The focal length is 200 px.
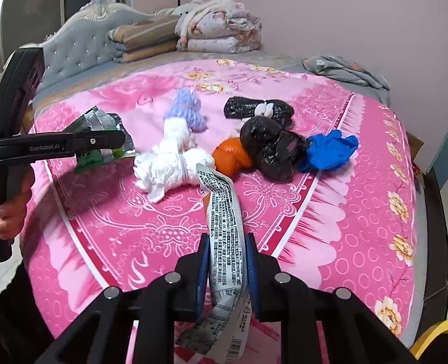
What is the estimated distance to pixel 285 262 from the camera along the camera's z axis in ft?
0.489

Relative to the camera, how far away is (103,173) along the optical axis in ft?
0.706

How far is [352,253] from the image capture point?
0.505 feet

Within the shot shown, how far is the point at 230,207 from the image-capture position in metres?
0.131

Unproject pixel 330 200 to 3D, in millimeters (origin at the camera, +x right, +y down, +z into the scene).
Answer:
(118, 20, 203)

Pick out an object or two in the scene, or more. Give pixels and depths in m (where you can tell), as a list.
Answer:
- black bag (272,145): 0.199 m
- long printed white wrapper (226,237): 0.114 m
- yellow-rimmed bin (444,346)
- blue glove (331,150): 0.225 m
- headboard (85,40)

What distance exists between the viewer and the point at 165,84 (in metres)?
0.503

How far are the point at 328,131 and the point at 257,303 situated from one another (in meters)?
0.339

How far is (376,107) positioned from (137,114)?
701 mm

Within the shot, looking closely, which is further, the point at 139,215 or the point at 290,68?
the point at 290,68

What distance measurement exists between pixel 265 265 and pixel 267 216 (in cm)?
9.7

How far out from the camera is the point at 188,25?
4.081 ft

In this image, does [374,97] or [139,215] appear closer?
[139,215]

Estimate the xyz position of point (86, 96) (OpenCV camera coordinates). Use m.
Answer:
(-0.396, -0.248, 0.445)

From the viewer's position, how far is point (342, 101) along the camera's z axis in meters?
0.461

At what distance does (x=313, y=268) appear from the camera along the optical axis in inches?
5.71

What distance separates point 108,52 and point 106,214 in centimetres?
204.3

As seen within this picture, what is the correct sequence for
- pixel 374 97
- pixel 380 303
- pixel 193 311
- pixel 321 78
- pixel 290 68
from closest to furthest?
pixel 193 311
pixel 380 303
pixel 321 78
pixel 374 97
pixel 290 68
